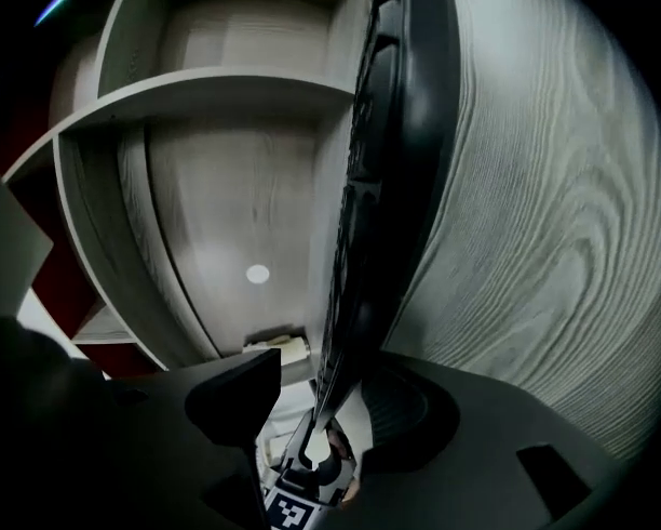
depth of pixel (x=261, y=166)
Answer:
Estimated at 237 mm.
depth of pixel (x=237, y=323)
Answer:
Estimated at 378 mm.
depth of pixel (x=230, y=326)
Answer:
Estimated at 372 mm.
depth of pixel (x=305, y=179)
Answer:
Estimated at 277 mm.
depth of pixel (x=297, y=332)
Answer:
Estimated at 495 mm.
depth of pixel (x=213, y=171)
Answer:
Estimated at 207 mm.
